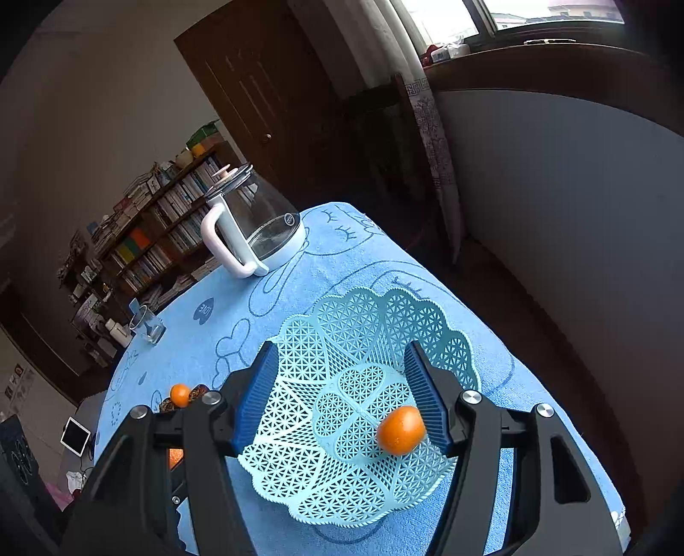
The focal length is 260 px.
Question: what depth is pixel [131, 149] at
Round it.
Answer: 135 cm

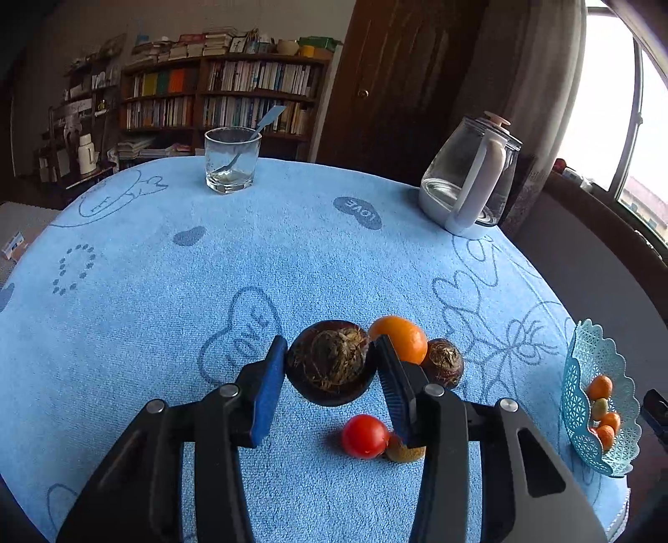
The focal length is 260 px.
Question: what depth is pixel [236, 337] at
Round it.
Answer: 16 cm

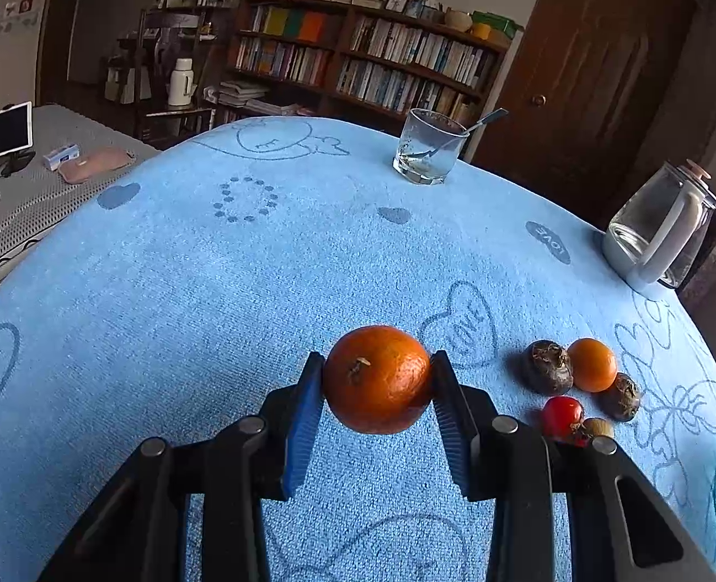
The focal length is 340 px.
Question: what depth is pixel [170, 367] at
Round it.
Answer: 14 cm

